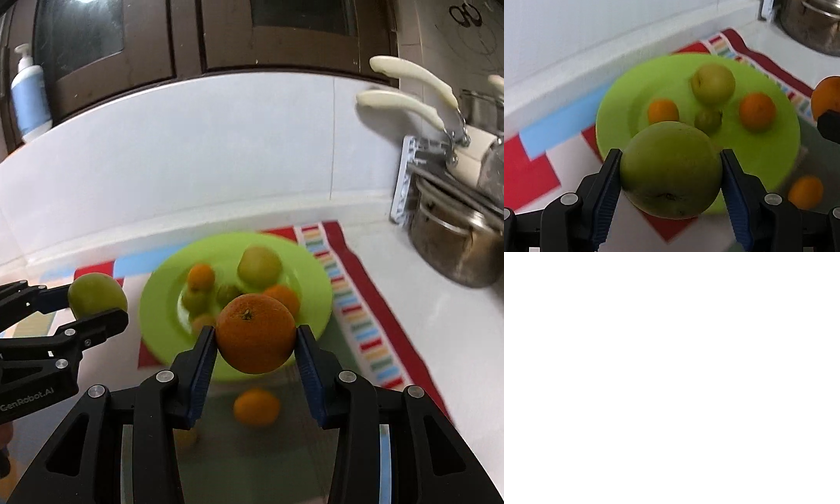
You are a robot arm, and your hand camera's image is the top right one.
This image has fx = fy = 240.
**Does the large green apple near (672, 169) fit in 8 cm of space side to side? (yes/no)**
yes

